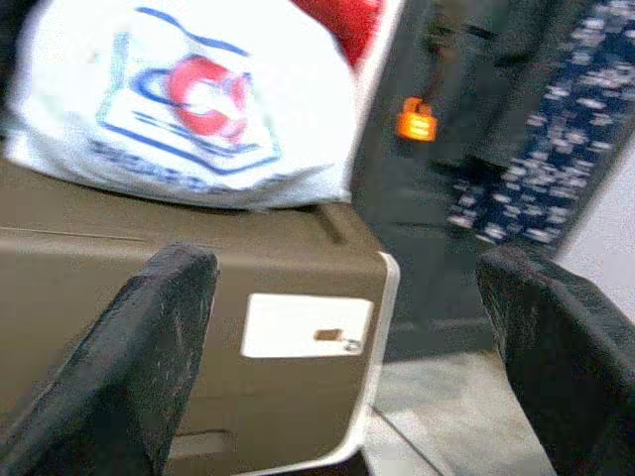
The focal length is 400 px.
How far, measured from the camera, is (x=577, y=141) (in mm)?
909

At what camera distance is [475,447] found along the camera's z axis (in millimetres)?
1053

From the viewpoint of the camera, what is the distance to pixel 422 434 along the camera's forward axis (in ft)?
3.42

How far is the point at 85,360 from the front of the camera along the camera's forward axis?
58 millimetres

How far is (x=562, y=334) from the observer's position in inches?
2.73

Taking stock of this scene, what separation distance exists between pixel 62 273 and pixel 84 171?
4.49 inches

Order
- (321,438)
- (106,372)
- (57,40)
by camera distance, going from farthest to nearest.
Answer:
(321,438) → (57,40) → (106,372)

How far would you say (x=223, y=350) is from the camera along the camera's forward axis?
295 mm

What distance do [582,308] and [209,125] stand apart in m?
0.30

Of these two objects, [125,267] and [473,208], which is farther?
[473,208]

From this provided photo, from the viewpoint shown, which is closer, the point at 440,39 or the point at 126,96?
the point at 126,96

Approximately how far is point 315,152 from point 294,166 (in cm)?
2.8

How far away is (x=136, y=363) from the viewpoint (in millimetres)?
61

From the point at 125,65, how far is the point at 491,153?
743 millimetres

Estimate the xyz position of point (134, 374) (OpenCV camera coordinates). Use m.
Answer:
(-0.027, 0.021, 0.060)

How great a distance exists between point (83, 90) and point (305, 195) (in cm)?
20.5

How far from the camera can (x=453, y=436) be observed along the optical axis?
3.490ft

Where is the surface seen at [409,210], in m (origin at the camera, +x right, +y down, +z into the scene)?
(0.215, -0.056, 0.948)

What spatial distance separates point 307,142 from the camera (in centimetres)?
37.7

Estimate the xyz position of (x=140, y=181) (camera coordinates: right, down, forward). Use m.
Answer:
(-0.146, -0.043, 0.332)

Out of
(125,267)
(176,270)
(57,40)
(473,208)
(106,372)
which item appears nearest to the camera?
(106,372)

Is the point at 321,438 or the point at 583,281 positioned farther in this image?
the point at 321,438
